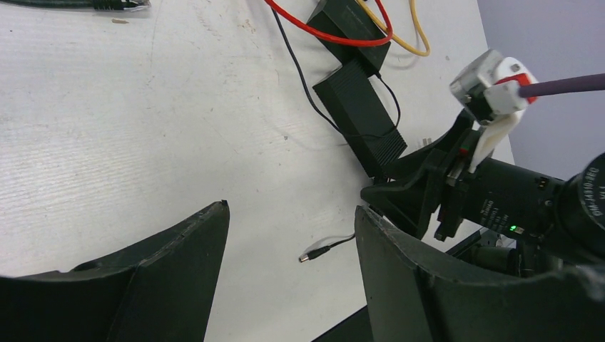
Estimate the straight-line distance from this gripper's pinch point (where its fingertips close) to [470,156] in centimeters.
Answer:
15.9

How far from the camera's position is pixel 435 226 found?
477mm

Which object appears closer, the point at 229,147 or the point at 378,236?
the point at 378,236

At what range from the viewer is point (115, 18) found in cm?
26.1

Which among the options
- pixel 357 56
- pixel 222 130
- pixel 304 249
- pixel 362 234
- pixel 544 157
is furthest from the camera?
pixel 544 157

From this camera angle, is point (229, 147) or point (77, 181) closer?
point (77, 181)

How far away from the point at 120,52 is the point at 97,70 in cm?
2.5

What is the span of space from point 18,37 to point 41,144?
0.08 meters

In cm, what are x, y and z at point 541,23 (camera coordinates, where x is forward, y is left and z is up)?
(61.5, -48.5, 30.6)

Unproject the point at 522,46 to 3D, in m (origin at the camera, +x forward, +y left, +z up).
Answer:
(0.647, -0.471, 0.272)

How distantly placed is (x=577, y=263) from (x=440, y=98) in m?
0.38

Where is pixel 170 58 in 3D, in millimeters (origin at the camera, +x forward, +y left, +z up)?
(284, 120, 108)

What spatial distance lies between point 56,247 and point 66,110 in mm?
104

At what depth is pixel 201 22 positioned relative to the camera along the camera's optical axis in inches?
11.99

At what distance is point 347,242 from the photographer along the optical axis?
37.7 cm

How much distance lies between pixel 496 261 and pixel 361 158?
28.8 centimetres

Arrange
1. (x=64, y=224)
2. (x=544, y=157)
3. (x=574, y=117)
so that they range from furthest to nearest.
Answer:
(x=544, y=157) → (x=574, y=117) → (x=64, y=224)

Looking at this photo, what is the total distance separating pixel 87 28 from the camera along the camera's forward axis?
249mm

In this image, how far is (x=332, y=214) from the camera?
36.9 centimetres

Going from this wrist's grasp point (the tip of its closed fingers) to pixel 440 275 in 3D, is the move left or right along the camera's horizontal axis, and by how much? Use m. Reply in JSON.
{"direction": "right", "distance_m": 0.035}

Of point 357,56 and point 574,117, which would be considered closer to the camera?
point 357,56

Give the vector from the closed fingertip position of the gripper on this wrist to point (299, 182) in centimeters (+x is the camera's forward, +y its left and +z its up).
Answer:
(19.7, -0.4, 0.8)

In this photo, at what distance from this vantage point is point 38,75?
228 mm

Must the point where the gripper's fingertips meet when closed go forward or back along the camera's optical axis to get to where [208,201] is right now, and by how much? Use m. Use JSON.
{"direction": "forward", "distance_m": 0.139}

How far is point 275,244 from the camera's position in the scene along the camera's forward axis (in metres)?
0.32

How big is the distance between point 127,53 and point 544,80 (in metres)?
0.76

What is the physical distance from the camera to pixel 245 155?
314mm
